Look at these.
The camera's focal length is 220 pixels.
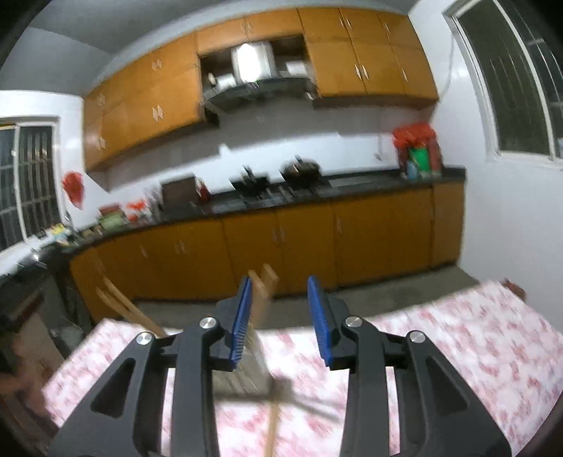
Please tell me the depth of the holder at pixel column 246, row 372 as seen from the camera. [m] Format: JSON {"answer_m": 0.258}
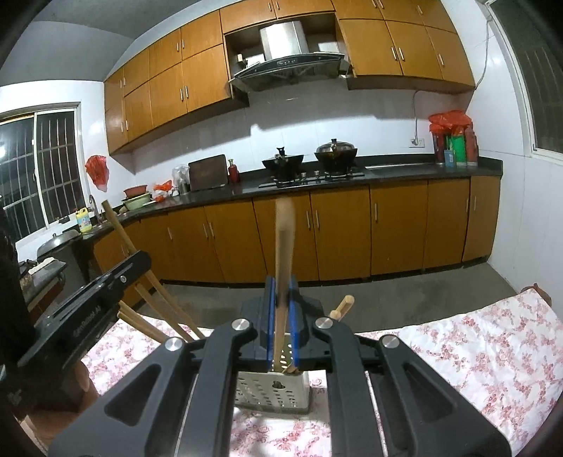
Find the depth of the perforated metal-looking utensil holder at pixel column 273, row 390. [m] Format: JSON {"answer_m": 0.216}
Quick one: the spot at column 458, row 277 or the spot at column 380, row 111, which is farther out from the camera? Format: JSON {"answer": "spot at column 380, row 111"}
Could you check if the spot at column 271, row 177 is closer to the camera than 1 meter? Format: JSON {"answer": false}
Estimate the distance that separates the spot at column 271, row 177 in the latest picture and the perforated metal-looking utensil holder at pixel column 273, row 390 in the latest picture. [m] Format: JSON {"answer_m": 1.760}
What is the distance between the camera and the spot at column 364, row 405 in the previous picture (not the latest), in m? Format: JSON {"answer_m": 0.042}
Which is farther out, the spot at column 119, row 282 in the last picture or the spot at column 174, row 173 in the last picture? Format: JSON {"answer": "spot at column 174, row 173 in the last picture"}
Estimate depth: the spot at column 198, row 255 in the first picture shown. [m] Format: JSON {"answer_m": 1.555}
